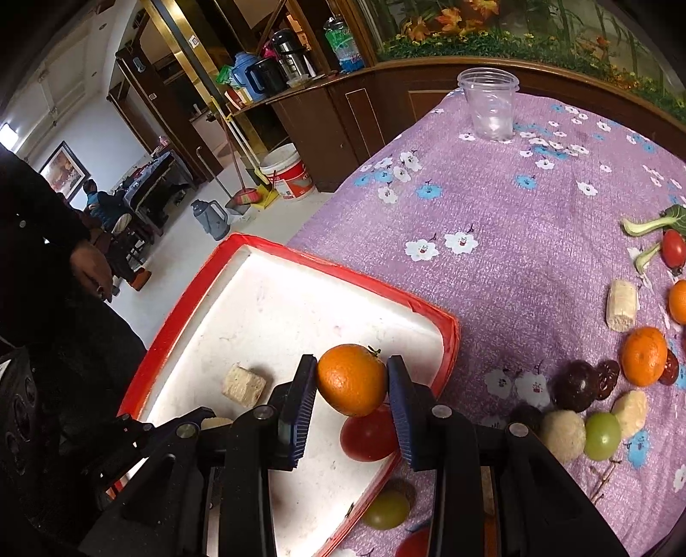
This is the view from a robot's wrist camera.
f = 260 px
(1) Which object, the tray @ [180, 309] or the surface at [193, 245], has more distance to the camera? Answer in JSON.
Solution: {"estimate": "surface at [193, 245]"}
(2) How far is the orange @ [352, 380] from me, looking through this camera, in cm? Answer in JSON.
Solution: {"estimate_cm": 10}
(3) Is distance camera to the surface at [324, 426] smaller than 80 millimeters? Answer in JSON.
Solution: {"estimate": false}
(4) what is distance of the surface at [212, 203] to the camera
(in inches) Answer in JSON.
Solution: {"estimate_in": 69}
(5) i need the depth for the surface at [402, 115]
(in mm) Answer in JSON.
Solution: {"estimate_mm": 1050}
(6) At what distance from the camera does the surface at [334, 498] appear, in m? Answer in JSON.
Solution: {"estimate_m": 0.12}
